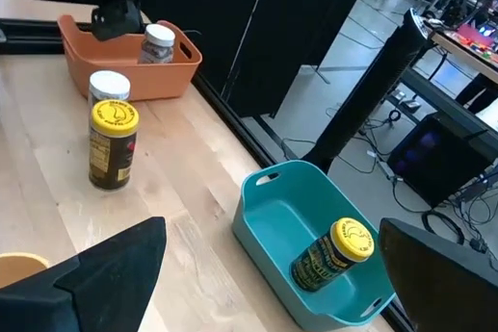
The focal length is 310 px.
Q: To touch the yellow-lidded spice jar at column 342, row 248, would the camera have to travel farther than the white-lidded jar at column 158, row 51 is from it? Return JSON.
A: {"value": "no"}
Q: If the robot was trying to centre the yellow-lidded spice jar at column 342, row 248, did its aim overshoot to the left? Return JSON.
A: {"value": "yes"}
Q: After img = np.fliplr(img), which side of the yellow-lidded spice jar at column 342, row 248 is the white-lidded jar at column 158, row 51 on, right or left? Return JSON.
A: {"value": "right"}
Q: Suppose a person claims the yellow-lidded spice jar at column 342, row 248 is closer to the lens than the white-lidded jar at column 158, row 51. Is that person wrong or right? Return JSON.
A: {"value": "right"}
